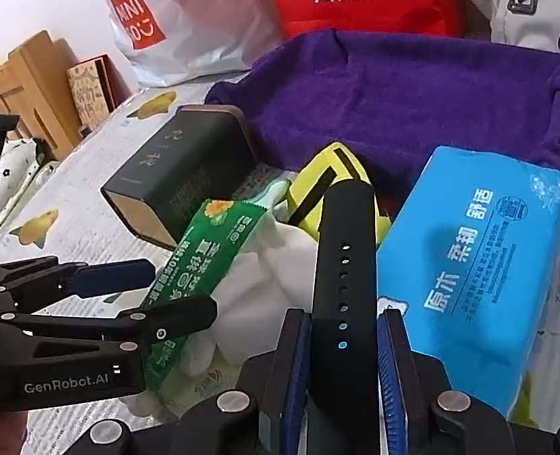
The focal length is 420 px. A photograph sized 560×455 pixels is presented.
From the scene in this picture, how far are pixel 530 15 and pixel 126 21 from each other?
510mm

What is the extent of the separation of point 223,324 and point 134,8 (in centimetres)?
46.0

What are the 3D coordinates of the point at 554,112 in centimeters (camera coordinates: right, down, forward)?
(20.9, -8.9, 26.1)

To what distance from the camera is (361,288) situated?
129mm

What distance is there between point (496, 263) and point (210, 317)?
13.9 cm

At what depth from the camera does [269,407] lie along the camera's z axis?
79 millimetres

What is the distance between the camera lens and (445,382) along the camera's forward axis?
8.6 centimetres

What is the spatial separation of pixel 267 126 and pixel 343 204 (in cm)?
21.5

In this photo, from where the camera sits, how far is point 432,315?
0.165 metres

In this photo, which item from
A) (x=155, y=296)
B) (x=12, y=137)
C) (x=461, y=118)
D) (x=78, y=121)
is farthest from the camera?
(x=12, y=137)

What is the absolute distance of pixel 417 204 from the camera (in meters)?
0.215

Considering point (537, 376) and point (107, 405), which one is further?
point (107, 405)

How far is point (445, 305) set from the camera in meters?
0.166

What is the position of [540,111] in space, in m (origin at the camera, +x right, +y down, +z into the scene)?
(0.227, -0.103, 0.305)

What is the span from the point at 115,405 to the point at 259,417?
0.726 feet

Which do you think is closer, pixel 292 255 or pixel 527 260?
pixel 527 260

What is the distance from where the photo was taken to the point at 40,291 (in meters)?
0.201

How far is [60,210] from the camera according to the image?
459 millimetres

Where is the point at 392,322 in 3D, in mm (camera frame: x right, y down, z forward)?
(31, 27, 110)

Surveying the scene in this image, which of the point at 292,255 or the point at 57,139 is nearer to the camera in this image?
the point at 292,255

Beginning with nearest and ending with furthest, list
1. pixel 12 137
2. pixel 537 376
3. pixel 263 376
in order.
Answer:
pixel 263 376 → pixel 537 376 → pixel 12 137

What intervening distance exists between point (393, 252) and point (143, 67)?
545mm

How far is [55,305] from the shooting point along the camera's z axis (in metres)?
0.340
